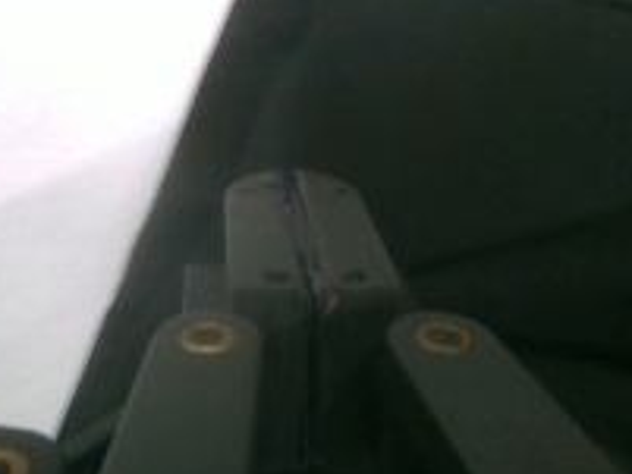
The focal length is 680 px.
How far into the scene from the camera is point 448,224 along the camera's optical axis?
0.151m

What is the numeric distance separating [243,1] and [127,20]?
2.9 centimetres

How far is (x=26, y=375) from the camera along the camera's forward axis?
0.121m

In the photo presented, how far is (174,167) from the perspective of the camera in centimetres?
14.0

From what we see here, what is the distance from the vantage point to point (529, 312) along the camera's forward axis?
144 mm

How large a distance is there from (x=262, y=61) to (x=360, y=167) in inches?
1.36

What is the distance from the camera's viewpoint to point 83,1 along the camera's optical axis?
5.93 inches

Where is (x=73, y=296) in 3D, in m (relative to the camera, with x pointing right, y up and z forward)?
(-0.047, -0.012, 0.129)

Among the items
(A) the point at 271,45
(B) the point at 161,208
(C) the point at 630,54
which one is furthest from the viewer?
(C) the point at 630,54

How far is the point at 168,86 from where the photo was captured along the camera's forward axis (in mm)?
149

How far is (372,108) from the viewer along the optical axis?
160 millimetres

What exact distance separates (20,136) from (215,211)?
4.6 centimetres

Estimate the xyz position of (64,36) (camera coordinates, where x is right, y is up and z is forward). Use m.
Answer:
(-0.057, 0.046, 0.146)

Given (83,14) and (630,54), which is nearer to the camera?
(83,14)

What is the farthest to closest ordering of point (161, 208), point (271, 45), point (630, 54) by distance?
point (630, 54)
point (271, 45)
point (161, 208)

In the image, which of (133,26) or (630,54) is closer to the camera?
(133,26)

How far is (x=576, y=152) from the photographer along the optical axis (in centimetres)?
17.4

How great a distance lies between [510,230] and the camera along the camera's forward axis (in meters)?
0.155

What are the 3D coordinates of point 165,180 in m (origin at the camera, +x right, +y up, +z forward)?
(-0.032, 0.012, 0.139)

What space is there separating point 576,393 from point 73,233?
101 millimetres

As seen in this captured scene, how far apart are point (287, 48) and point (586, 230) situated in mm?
79

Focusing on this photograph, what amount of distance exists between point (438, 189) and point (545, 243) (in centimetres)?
2.5
